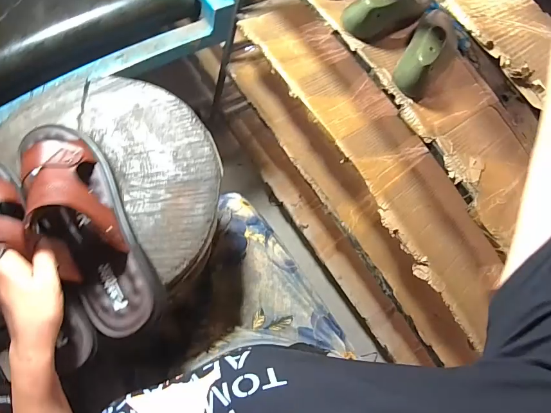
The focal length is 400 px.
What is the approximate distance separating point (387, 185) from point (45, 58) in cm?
67.5

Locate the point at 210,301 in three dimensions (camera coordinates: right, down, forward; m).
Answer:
(-0.111, 0.163, 0.662)

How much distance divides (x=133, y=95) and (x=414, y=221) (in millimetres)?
572

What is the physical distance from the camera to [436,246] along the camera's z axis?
2.501ft

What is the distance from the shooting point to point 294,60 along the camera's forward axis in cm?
83.5

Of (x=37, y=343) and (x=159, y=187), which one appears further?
(x=159, y=187)

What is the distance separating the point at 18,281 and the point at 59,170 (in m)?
0.134

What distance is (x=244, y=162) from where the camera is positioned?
1.235 m

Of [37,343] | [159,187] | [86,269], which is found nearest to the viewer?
[37,343]

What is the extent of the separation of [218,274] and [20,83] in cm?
46.9

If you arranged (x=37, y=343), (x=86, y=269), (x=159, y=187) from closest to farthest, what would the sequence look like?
1. (x=37, y=343)
2. (x=86, y=269)
3. (x=159, y=187)

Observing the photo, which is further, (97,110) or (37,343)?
(97,110)

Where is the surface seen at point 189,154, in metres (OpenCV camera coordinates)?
(-0.114, -0.068, 0.516)

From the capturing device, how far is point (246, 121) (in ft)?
3.878

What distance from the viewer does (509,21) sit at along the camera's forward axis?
1.455 ft

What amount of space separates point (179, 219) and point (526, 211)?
0.387 m

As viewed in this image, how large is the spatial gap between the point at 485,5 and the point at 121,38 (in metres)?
0.588

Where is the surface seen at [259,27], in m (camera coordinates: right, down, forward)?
(-0.035, -0.407, 0.838)

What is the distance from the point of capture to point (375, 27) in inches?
24.13

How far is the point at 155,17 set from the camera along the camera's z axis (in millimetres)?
629

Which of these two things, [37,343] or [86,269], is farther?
[86,269]

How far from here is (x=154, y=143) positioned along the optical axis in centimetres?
51.6

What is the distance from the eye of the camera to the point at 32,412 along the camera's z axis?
294 millimetres
